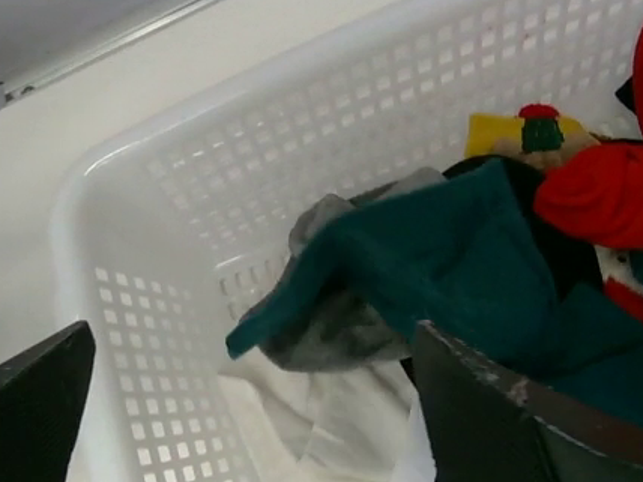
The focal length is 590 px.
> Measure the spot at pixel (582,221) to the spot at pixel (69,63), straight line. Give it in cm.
38.0
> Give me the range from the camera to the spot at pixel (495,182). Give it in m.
0.221
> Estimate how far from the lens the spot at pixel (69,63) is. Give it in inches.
17.4
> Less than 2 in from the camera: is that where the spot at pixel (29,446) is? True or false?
false
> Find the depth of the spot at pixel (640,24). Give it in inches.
11.7
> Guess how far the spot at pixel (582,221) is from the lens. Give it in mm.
249
